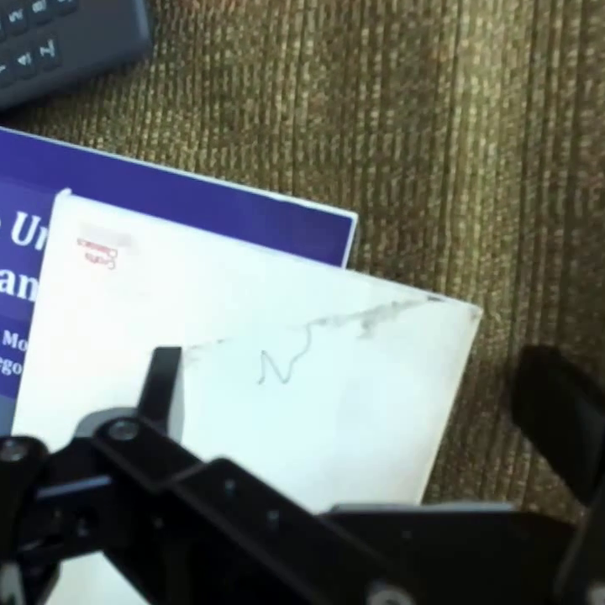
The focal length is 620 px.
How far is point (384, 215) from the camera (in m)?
0.168
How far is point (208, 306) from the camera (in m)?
0.181
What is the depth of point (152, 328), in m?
0.187
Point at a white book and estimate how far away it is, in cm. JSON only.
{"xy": [328, 349], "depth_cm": 17.0}
